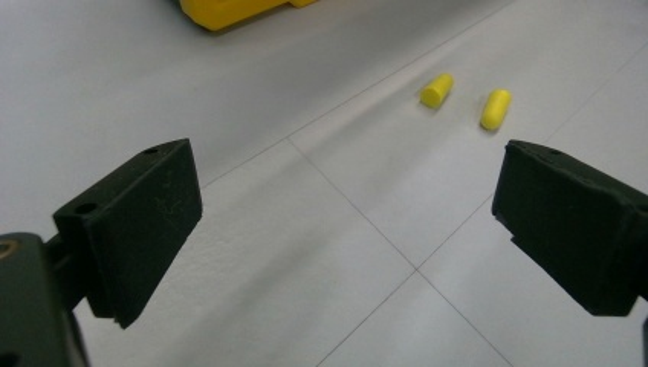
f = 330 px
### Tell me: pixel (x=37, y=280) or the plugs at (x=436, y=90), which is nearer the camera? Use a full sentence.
Measured from the camera, the closer of pixel (x=37, y=280) and the plugs at (x=436, y=90) is pixel (x=37, y=280).

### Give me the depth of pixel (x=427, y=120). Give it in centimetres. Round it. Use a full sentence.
Pixel (x=427, y=120) has a depth from the camera of 19 cm.

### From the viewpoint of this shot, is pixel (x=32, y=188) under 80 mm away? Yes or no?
no

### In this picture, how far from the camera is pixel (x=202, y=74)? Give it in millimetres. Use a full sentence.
The z-distance from the camera to pixel (x=202, y=74) is 196 mm.

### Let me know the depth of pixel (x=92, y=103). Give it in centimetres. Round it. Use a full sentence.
From the lens, pixel (x=92, y=103) is about 18 cm away.

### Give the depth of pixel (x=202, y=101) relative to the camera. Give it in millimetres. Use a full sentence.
Pixel (x=202, y=101) sits 185 mm from the camera.

